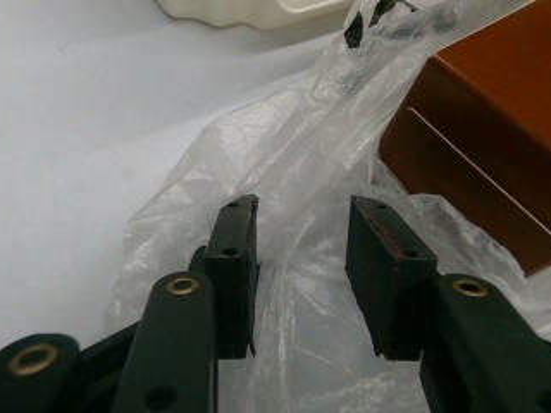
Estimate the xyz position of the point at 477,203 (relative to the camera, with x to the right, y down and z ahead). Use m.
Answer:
(0.048, -0.001, 0.090)

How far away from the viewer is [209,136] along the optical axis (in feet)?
0.383

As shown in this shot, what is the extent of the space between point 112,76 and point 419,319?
0.137 m

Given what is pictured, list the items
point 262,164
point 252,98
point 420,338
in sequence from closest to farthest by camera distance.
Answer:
point 420,338
point 262,164
point 252,98

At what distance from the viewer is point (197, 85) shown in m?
0.147

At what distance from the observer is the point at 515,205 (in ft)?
0.290

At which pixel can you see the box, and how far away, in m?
(522, 147), 0.081 m

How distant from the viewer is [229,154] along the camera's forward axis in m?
0.112

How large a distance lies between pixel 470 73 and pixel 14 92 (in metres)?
0.148

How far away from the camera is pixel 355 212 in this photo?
86 millimetres

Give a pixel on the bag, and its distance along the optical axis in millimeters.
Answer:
[281, 162], 113 millimeters

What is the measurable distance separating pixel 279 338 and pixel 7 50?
0.501ft

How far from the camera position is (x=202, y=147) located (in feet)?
0.379

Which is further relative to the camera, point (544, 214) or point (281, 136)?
point (281, 136)

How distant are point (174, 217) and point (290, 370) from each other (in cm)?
4.9

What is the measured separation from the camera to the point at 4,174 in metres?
0.114

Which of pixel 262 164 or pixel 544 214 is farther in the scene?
pixel 262 164

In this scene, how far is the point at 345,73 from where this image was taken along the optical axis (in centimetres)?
13.9

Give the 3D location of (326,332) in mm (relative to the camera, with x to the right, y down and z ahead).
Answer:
(12, 30, 88)
